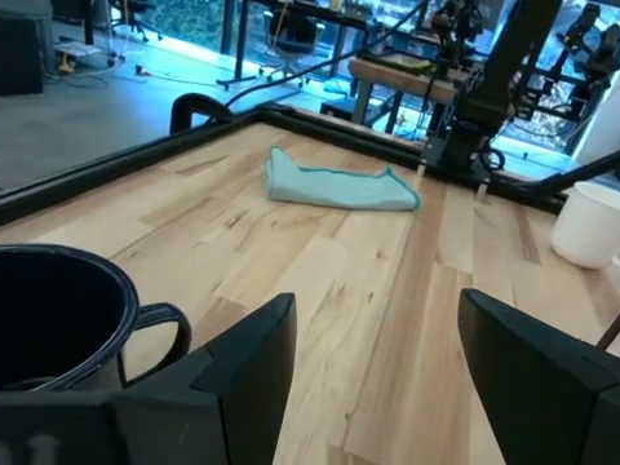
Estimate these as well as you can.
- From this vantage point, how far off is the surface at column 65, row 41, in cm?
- 359.4 cm
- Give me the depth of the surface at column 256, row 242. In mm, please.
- 425 mm
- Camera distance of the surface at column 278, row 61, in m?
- 4.300 m
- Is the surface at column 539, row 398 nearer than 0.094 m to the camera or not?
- yes
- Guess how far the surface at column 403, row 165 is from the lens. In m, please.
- 0.733 m
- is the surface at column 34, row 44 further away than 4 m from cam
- no
